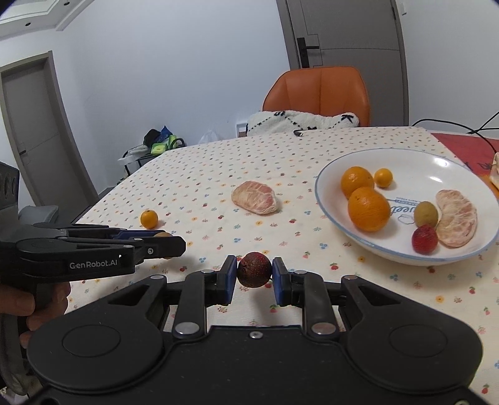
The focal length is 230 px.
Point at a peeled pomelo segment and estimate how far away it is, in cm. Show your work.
Location: (255, 197)
Edge pixels: (250, 211), (260, 183)
Span in pixels = sqrt((260 - 250)^2 + (211 - 183)^2) = 30 px
Actual span ≈ 3.7 cm
Depth = focal length * actual span / span in pixels = 230 * 3.7 / 30 = 28.4 cm
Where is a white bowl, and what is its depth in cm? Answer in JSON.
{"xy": [420, 173], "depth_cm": 24.6}
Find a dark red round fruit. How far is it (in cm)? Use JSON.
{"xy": [255, 267], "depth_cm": 12.7}
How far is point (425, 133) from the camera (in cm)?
41.0
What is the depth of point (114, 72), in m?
1.680
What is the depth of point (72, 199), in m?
2.119
